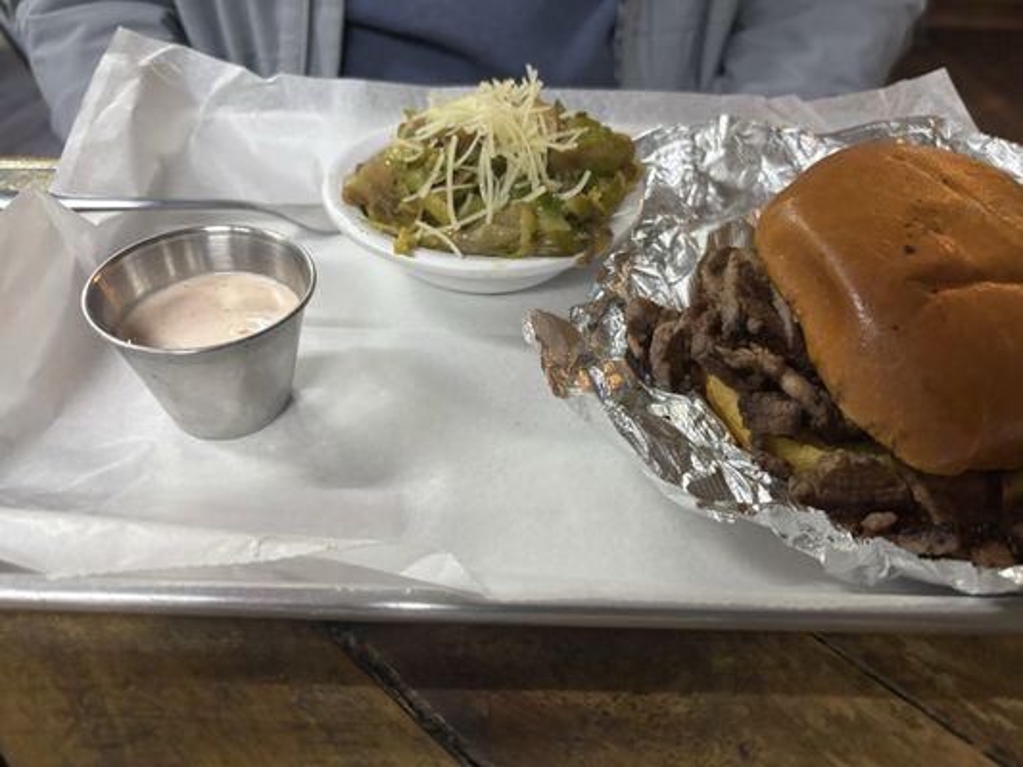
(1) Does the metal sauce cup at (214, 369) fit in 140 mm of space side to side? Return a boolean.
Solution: True
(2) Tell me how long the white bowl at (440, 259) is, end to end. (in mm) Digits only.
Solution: 93
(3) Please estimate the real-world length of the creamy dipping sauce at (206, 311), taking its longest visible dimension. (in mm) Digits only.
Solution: 53
